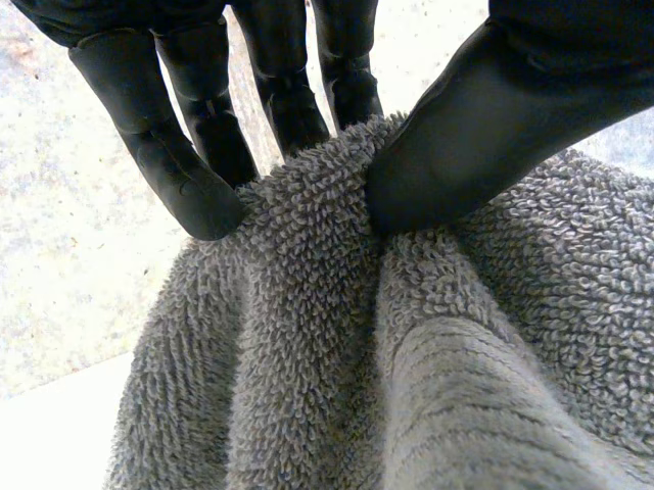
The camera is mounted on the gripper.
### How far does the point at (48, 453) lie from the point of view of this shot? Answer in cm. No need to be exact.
Looks like 33 cm.

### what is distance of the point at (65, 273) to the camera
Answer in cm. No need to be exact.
Looks like 53 cm.

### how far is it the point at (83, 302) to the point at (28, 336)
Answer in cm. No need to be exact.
They're about 8 cm apart.

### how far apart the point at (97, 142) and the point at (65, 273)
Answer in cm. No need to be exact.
I get 18 cm.

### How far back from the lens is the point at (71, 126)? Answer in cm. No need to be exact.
About 51 cm from the camera.

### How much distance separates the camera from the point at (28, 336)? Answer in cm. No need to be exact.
Estimated at 52 cm.

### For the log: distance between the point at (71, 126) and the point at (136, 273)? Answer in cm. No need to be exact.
Somewhere around 21 cm.

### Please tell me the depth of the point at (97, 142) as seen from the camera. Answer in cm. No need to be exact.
Somewhere near 53 cm.

